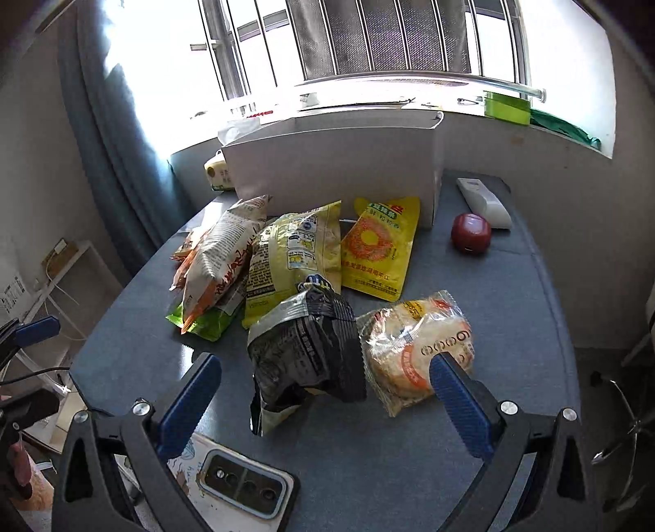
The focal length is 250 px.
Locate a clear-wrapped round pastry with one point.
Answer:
[418,348]

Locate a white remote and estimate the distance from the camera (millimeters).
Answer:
(485,203), 257 millimeters

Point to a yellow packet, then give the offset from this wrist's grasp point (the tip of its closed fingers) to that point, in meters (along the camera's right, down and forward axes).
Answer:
[381,250], offset (0.054, -0.067, 0.103)

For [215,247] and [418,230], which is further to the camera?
[418,230]

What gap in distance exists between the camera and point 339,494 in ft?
0.37

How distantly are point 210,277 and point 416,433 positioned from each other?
17.7 cm

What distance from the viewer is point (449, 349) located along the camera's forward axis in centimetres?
15.0

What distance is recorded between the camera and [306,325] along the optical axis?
0.13 meters

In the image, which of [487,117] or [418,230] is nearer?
[418,230]

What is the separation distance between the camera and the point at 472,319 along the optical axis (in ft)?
0.60

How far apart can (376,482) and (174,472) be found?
0.457 ft

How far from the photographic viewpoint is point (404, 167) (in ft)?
0.78

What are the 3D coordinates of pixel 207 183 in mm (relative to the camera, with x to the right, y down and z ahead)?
(-331, -285, 628)

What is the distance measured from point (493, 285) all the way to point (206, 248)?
0.859 ft

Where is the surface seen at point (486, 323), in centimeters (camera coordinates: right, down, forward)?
(13.7, 3.4, 17.6)

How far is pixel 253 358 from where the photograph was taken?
14.3cm

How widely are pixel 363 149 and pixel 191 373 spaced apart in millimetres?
254

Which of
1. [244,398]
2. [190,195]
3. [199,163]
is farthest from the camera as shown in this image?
[190,195]

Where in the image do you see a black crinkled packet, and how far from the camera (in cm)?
(307, 352), 13.3 cm

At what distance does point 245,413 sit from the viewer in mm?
162

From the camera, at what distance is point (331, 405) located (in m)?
0.16
